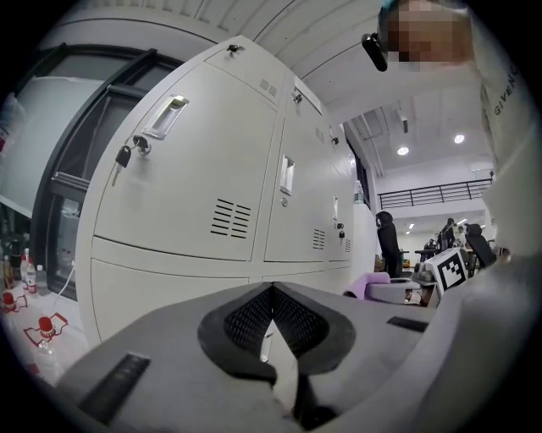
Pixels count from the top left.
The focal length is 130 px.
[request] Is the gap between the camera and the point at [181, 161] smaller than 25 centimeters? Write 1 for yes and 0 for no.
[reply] 1
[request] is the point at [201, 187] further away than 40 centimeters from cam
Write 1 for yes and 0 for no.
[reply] 0
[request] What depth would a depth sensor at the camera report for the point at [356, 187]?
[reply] 82.0 centimeters
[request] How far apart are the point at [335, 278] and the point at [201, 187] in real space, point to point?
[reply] 56.3 centimeters
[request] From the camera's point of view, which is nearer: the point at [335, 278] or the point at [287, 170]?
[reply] the point at [287, 170]
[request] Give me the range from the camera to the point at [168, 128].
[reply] 15.5 centimeters
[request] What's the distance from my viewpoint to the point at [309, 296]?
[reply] 7.6 centimeters
